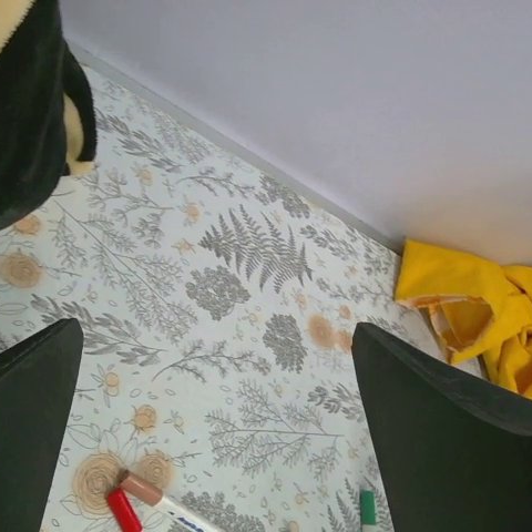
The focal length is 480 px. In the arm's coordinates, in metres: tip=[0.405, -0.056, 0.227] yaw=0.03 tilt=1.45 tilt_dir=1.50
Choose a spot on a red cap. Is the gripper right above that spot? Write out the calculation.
Red cap: at (123, 511)
Going straight down, the gripper lands at: (13, 443)
Error right in the image ≈ 0.077 m
Error up in the image ≈ -0.035 m
Image right, in the arm's axes = (cos(yaw), sin(yaw)) = (cos(0.03), sin(0.03)) = (1.000, 0.030)
Image up, in the arm's axes = (-sin(yaw), cos(yaw)) = (-0.030, 1.000)
Move = error right × image right + error up × image up = 0.077 × (1.000, 0.030) + (-0.035) × (-0.030, 1.000) = (0.078, -0.033) m
Target = tip + move = (0.405, -0.056) + (0.078, -0.033) = (0.483, -0.089) m
Distance to move = √(0.078² + (-0.033)²) = 0.085 m
Lined up (within 0.02 m)? 0.085 ≥ 0.02, so no
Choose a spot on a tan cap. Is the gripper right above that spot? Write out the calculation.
Tan cap: at (143, 488)
Going straight down, the gripper lands at: (13, 443)
Error right in the image ≈ 0.090 m
Error up in the image ≈ -0.020 m
Image right, in the arm's axes = (cos(yaw), sin(yaw)) = (cos(0.03), sin(0.03)) = (1.000, 0.030)
Image up, in the arm's axes = (-sin(yaw), cos(yaw)) = (-0.030, 1.000)
Move = error right × image right + error up × image up = 0.090 × (1.000, 0.030) + (-0.020) × (-0.030, 1.000) = (0.091, -0.017) m
Target = tip + move = (0.405, -0.056) + (0.091, -0.017) = (0.496, -0.073) m
Distance to move = √(0.091² + (-0.017)²) = 0.093 m
Lined up (within 0.02 m)? 0.093 ≥ 0.02, so no
